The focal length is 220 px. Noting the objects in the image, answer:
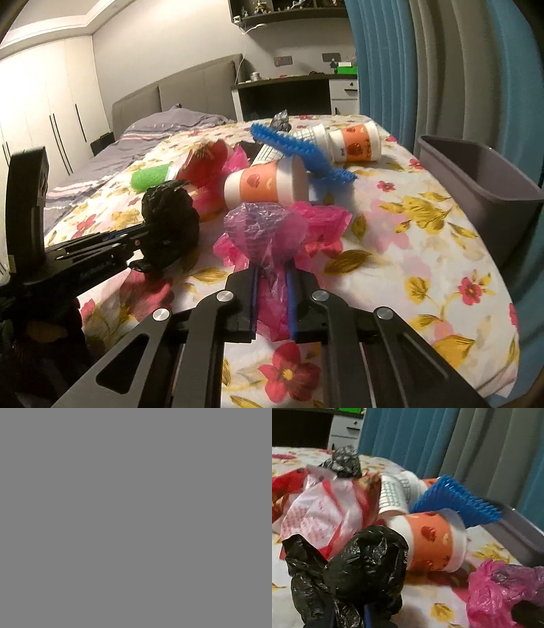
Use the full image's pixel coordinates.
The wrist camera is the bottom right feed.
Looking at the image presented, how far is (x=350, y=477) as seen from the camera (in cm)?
35.3

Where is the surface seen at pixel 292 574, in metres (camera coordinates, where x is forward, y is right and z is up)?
(0.120, -0.073, -0.036)

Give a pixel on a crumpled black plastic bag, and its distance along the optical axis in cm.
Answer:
(353,571), 10.3 cm

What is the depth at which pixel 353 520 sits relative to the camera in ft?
0.470

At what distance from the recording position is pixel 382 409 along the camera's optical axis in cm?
118.1

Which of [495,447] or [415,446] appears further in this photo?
[415,446]

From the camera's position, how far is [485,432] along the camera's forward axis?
640 mm

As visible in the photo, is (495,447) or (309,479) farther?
(495,447)

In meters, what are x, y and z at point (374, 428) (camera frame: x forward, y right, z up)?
(1.264, -0.176, 0.564)

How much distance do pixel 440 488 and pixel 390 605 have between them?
4.85 inches

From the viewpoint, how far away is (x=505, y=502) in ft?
2.093

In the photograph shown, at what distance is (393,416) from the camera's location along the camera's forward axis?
42.84 inches

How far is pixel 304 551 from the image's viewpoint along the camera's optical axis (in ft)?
0.395

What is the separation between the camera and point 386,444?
3.754ft

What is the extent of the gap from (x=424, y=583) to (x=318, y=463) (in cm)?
42.6

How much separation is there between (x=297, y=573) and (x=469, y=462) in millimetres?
667

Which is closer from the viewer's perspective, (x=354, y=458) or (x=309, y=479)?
(x=309, y=479)

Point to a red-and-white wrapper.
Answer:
[317, 511]

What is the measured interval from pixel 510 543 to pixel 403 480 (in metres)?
0.245
